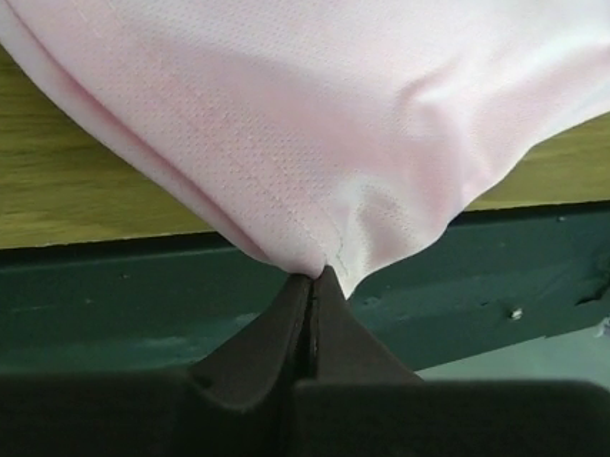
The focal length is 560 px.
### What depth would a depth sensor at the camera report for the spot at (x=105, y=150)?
5.8 inches

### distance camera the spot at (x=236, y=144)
5.6 inches

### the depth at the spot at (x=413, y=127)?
6.7 inches

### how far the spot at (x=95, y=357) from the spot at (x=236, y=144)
4.3 inches

